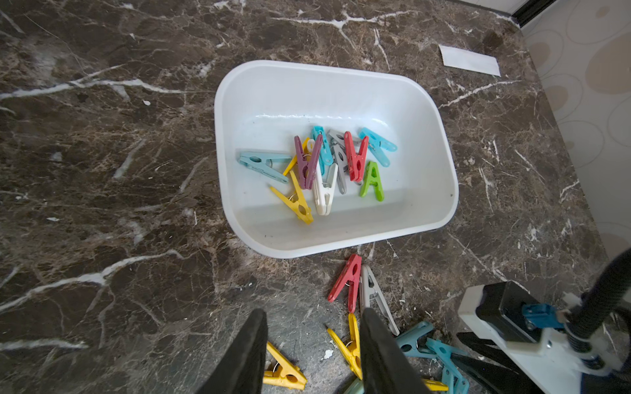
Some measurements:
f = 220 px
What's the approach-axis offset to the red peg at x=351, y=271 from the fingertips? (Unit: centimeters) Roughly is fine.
around 12 cm
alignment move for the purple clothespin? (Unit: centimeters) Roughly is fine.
1 cm left, then 1 cm up
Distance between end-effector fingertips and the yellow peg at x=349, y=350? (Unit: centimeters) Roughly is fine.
around 17 cm
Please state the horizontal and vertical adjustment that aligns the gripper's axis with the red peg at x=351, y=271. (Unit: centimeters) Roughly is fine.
4 cm right, then 9 cm down
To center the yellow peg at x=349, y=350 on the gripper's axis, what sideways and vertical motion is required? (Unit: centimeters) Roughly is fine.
4 cm right, then 14 cm down
